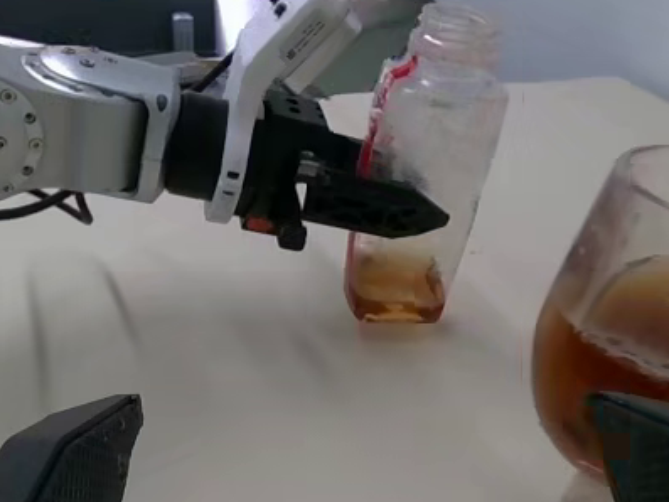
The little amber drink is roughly 57mm across.
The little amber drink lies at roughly 387mm from the camera.
